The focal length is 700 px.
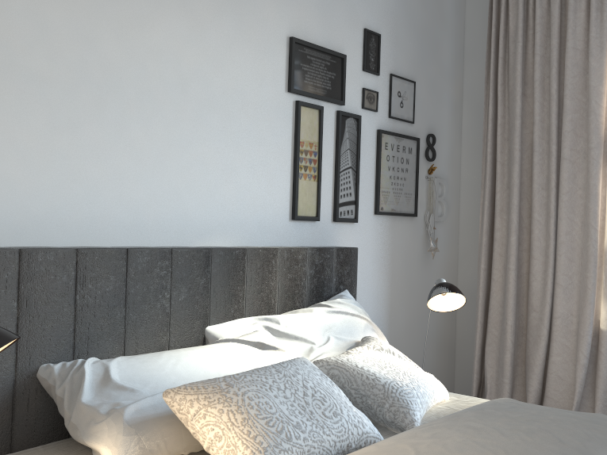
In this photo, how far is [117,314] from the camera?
2.14m

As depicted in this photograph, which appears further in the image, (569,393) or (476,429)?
(569,393)

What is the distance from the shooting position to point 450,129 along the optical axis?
3.94m

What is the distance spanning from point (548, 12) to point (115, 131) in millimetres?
2342

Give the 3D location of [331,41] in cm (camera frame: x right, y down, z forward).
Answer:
(12, -83, 313)

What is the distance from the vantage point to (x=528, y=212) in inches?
141

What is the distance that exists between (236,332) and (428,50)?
2058 mm

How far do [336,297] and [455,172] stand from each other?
57.6 inches

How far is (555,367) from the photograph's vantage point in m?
3.36

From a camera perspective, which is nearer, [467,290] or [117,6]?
[117,6]

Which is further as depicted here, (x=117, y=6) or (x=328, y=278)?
(x=328, y=278)

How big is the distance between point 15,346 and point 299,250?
1.15m

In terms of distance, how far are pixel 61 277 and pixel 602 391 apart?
2.48 meters

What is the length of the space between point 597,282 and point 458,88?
1367 millimetres

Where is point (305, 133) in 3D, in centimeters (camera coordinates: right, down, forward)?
(1, -40, 300)

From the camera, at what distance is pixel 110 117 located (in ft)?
7.54

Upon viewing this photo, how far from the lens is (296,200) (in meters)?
2.95

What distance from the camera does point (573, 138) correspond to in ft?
11.0

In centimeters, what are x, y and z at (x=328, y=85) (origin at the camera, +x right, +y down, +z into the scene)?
(11, -63, 310)

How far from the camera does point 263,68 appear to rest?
2814 millimetres

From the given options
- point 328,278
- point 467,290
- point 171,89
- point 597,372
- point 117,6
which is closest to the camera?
point 117,6

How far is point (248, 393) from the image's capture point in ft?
5.72

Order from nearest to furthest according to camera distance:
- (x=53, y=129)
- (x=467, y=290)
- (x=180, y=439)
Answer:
1. (x=180, y=439)
2. (x=53, y=129)
3. (x=467, y=290)
